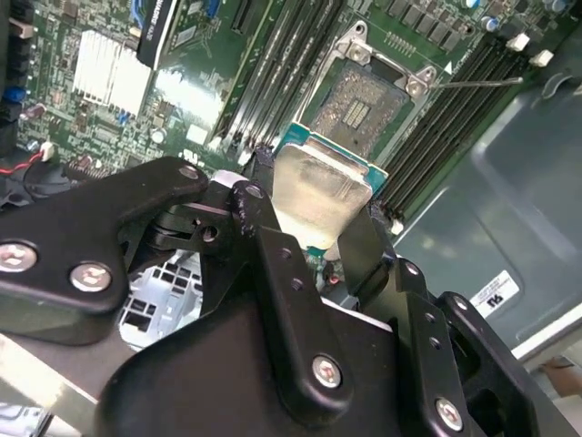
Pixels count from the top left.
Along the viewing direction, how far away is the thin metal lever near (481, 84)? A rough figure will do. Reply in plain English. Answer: Looks like 9 inches.
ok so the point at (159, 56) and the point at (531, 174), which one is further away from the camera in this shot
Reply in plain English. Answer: The point at (531, 174).
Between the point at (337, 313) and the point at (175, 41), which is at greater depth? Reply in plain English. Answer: The point at (175, 41).
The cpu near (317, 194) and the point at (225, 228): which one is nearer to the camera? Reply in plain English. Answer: The nearer one is the point at (225, 228).
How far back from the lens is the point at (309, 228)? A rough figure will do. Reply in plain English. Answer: 6 inches from the camera.
